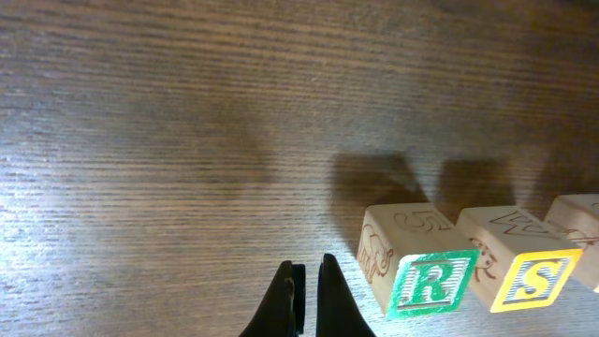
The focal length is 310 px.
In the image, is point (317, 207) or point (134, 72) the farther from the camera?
point (317, 207)

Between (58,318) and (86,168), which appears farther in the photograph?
(58,318)

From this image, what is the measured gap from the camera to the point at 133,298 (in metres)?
0.123

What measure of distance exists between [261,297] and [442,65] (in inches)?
4.68

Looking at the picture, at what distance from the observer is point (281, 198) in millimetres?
116

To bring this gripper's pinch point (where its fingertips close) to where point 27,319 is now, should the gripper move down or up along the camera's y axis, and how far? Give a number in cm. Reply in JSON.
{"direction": "down", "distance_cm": 2.5}

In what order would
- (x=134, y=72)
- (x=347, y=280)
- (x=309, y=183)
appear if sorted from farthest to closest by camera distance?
1. (x=347, y=280)
2. (x=309, y=183)
3. (x=134, y=72)

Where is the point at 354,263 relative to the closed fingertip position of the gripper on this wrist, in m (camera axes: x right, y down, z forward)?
(0.025, 0.009, 0.042)

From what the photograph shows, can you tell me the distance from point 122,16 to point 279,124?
0.054 m

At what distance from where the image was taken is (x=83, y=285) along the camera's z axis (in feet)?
0.381

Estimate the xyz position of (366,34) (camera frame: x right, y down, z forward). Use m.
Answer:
(0.021, -0.043, 0.097)

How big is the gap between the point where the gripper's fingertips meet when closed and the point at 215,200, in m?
0.041

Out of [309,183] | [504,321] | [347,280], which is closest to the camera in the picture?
[309,183]

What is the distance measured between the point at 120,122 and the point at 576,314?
271mm

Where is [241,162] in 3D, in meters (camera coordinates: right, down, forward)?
(-0.020, -0.002, 0.107)

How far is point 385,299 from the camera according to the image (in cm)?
11.0

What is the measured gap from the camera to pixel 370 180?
0.394ft

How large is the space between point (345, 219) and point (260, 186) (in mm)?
39

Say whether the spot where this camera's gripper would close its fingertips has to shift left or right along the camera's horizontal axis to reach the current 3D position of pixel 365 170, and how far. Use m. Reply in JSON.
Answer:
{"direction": "right", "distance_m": 0.026}

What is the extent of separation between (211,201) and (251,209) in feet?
0.049

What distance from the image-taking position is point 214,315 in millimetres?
135

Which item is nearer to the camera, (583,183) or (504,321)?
(583,183)

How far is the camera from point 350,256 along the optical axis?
5.31 inches

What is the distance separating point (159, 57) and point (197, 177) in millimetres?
40

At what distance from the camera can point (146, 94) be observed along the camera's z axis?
3.63 inches

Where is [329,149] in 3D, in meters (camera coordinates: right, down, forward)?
(0.011, -0.007, 0.111)

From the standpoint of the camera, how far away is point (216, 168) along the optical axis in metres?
0.106
